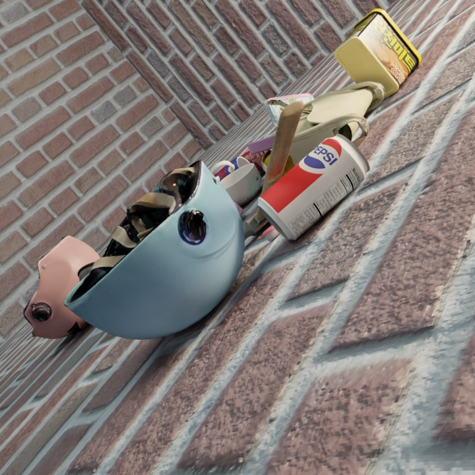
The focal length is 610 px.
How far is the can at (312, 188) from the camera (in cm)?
75.4
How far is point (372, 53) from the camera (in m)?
1.05
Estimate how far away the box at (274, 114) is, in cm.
121.9
